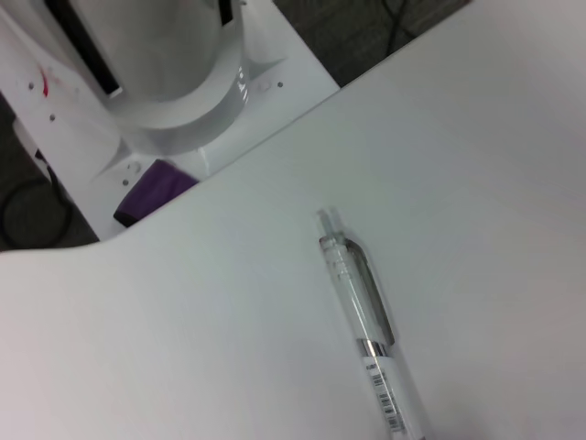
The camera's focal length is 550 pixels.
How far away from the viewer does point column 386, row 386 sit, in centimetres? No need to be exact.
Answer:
22 centimetres
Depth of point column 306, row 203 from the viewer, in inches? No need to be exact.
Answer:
9 inches
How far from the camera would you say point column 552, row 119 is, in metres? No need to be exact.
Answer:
0.25 metres
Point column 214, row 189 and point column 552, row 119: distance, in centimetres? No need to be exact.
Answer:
15 centimetres
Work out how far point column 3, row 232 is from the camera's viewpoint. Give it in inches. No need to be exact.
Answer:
41 inches
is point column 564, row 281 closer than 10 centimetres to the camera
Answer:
no
